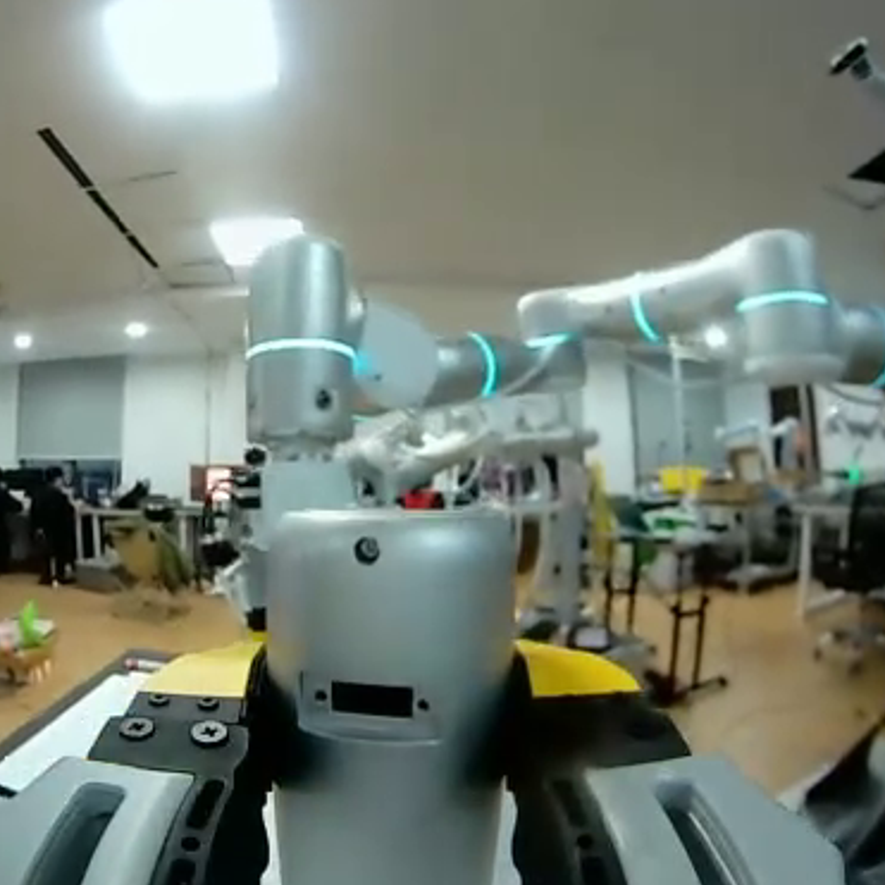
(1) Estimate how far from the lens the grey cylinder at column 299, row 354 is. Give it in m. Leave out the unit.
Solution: 0.407
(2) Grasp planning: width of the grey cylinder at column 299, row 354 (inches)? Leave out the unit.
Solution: 3.5
